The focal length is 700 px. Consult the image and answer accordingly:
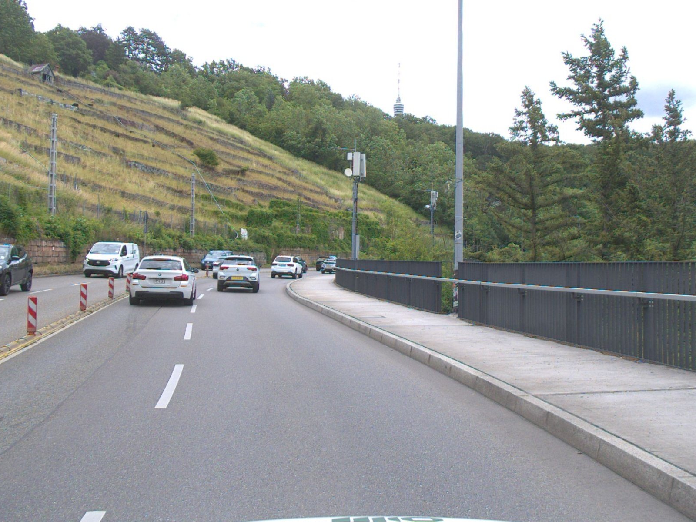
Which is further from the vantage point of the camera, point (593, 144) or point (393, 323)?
point (593, 144)

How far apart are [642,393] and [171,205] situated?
71135 mm

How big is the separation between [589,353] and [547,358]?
0.86m

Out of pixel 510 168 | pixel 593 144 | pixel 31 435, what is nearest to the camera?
pixel 31 435

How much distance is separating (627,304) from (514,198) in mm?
20990

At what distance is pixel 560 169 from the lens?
28.5 m

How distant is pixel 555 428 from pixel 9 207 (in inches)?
1262

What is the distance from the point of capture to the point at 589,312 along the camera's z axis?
1122cm

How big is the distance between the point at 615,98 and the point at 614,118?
1144mm

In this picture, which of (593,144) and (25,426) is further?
(593,144)

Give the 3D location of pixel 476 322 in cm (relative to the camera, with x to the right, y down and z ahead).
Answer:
(283, 130, 1542)

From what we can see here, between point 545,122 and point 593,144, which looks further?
point 545,122

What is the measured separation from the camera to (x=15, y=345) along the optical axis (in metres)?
11.3

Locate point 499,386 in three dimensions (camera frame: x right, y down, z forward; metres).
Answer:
(1.70, 1.34, 7.87)

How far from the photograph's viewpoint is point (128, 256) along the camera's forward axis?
41.1 meters

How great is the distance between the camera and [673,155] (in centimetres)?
1780

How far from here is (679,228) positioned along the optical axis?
17.5 m

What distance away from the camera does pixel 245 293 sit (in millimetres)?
29505

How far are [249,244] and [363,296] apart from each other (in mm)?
56338

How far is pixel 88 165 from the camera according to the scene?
7476 centimetres

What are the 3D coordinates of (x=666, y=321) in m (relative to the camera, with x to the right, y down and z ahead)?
(4.19, 0.76, 9.23)

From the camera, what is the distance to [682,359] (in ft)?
29.3

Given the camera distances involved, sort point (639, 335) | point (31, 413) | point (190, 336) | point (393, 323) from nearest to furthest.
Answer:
point (31, 413) < point (639, 335) < point (190, 336) < point (393, 323)
